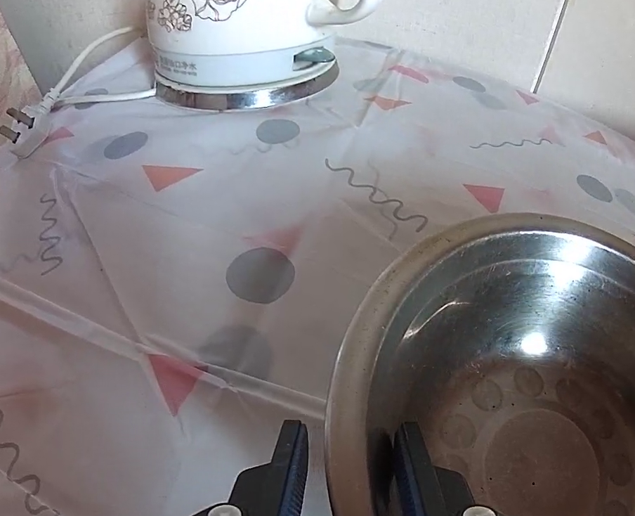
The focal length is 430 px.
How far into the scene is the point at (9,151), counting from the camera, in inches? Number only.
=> 10.5
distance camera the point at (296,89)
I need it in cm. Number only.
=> 30.3
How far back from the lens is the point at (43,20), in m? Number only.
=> 0.442
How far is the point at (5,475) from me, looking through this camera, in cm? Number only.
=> 12.2
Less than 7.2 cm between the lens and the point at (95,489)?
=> No.
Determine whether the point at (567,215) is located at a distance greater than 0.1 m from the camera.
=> Yes.
